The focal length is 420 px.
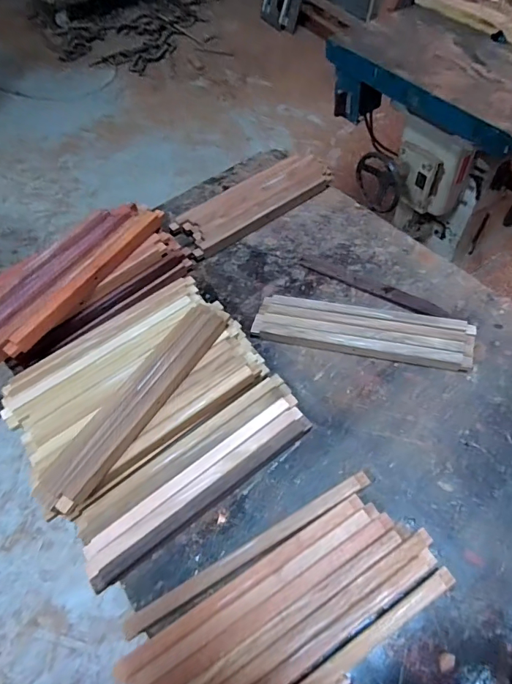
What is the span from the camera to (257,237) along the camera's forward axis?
89.9 cm

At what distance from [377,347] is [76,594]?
3.613 ft

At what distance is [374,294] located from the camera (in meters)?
0.779

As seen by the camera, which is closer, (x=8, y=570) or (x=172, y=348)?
(x=172, y=348)

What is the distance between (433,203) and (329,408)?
3.196 ft

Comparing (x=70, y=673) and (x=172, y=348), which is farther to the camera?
(x=70, y=673)

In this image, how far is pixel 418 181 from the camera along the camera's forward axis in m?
1.297

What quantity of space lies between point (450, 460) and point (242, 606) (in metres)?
0.348

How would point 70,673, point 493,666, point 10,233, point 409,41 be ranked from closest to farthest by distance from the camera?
1. point 493,666
2. point 70,673
3. point 409,41
4. point 10,233

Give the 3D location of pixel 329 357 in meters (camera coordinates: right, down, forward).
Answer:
(0.126, 0.026, 0.726)

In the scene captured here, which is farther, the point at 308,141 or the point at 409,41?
the point at 308,141

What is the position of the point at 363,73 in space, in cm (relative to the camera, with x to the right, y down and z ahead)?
(30.9, -76.8, 120.8)

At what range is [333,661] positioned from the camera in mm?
486

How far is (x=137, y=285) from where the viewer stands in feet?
2.586

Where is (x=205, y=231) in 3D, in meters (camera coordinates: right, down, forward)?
(-0.104, -0.230, 0.874)

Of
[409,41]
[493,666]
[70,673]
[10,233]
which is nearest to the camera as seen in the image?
[493,666]

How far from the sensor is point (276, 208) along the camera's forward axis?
916mm

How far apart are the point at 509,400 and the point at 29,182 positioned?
2.600 m

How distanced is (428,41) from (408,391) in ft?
3.497

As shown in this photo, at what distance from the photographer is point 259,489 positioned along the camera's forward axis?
60.9cm

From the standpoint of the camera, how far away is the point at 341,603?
1.654ft

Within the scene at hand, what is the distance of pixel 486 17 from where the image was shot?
1168mm

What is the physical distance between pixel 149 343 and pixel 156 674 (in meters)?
0.435
